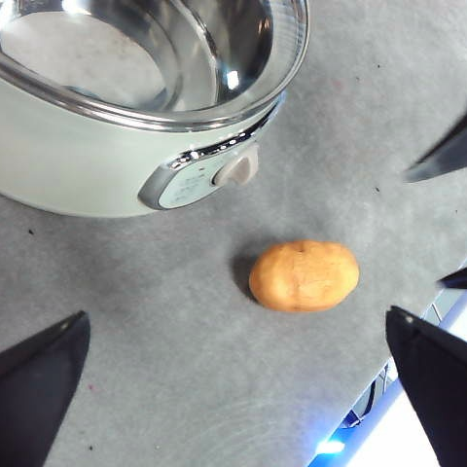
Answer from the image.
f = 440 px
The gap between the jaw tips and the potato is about 0.22 meters.
